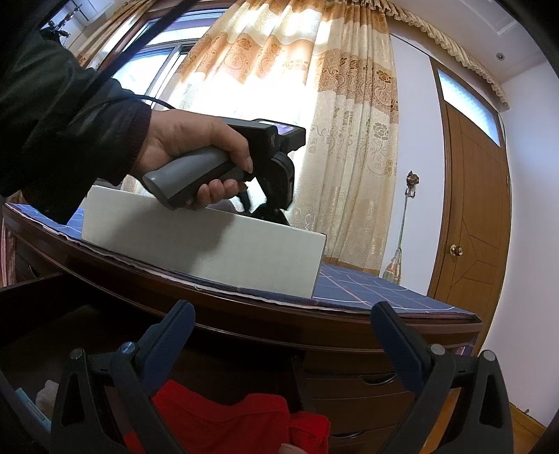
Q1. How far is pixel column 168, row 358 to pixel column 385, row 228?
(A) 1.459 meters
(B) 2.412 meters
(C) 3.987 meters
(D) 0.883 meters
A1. (D)

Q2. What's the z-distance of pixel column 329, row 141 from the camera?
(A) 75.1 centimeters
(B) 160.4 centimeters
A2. (A)

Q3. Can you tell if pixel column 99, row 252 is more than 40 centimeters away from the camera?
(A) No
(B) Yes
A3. (A)

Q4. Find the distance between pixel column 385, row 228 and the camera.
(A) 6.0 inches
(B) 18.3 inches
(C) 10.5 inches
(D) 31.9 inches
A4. (D)

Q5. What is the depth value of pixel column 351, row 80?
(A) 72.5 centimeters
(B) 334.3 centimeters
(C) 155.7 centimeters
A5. (A)

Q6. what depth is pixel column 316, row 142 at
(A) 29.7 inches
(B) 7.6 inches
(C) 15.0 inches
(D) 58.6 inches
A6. (A)

